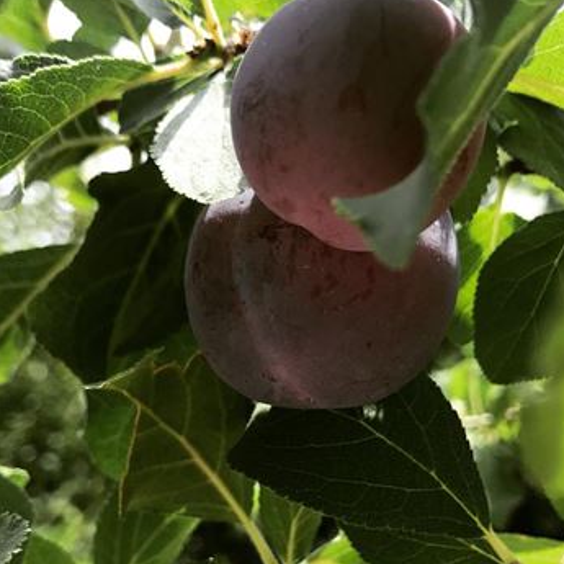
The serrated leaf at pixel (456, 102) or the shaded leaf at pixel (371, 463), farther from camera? the shaded leaf
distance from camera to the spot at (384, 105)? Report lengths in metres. 0.26 metres
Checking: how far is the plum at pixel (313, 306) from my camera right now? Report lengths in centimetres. 30 centimetres
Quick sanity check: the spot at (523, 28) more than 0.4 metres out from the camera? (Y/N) N
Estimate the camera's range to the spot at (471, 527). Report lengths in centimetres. 34 centimetres
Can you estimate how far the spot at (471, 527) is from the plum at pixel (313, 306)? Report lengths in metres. 0.07 metres
